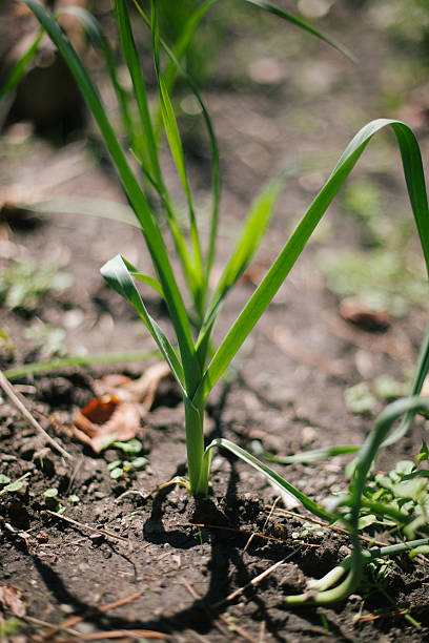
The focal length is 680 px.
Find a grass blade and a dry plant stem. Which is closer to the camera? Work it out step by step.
Grass blade: at (241, 252), depth ≈ 37.2 cm
Dry plant stem: at (118, 636), depth ≈ 31.6 cm
Compare the depths: 31.6 < 37.2
Closer: dry plant stem
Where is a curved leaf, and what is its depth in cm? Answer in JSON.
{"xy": [134, 297], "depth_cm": 32.3}
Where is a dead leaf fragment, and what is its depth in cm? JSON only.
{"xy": [135, 386], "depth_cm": 47.7}
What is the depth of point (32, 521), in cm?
37.5
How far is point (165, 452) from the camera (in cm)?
43.2
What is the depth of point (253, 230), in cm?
37.0
